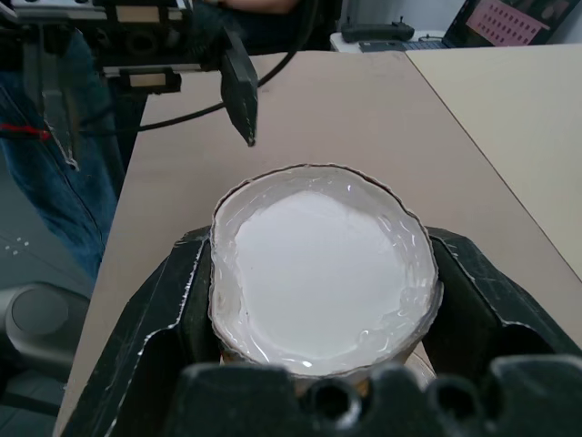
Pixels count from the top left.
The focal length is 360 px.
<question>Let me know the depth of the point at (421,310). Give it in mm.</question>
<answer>74 millimeters</answer>
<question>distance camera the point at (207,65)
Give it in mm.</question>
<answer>203 millimeters</answer>
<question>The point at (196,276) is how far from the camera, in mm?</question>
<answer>73 millimeters</answer>
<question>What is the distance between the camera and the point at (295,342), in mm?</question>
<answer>74 millimeters</answer>
